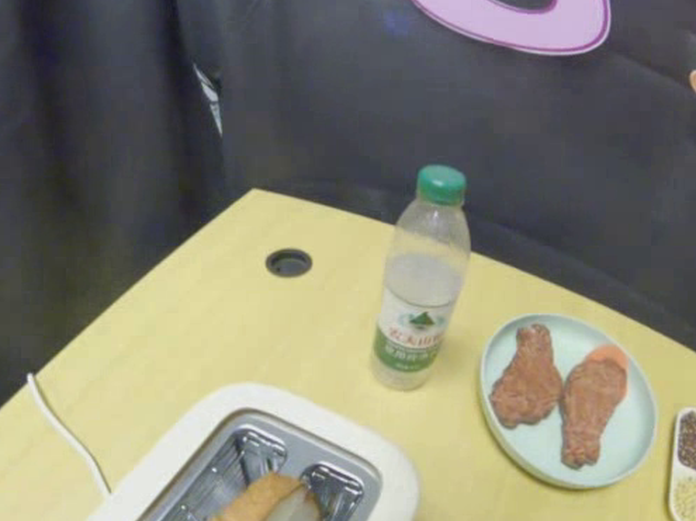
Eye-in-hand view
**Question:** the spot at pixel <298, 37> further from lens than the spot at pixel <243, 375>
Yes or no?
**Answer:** Yes.

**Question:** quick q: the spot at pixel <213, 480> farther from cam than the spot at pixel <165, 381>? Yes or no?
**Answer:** No.

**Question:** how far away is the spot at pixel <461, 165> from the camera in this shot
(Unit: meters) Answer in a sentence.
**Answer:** From the viewpoint of this photo, the spot at pixel <461, 165> is 0.604 m away.

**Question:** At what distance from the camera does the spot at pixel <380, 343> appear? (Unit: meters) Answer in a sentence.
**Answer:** The distance between the lens and the spot at pixel <380, 343> is 0.390 m.

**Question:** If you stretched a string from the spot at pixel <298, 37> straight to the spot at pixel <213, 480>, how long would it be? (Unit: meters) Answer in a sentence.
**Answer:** The Euclidean distance from the spot at pixel <298, 37> to the spot at pixel <213, 480> measures 0.610 m.

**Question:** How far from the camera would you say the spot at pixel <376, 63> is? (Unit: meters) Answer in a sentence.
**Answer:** The estimated depth of the spot at pixel <376, 63> from the camera is 0.557 m.

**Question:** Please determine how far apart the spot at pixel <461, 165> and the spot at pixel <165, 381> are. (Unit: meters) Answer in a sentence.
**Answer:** The spot at pixel <461, 165> and the spot at pixel <165, 381> sit about 0.480 m from each other.

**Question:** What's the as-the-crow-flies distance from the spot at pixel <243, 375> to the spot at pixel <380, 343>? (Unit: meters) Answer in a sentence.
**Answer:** Between the spot at pixel <243, 375> and the spot at pixel <380, 343>, the distance is 0.133 m.

